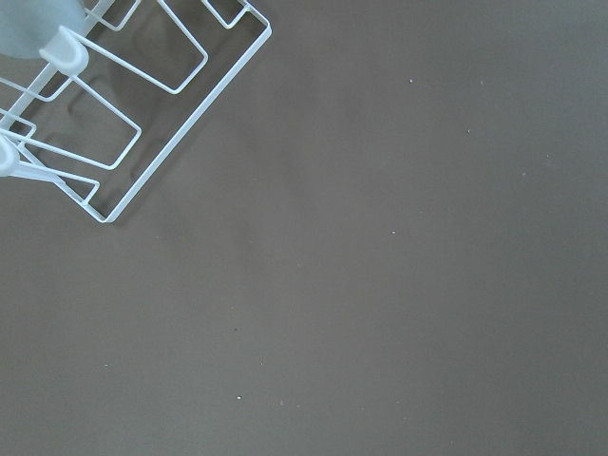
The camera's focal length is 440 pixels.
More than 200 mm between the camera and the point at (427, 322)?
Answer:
Yes.
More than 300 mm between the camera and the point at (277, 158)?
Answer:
Yes.
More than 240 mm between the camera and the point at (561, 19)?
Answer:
Yes.
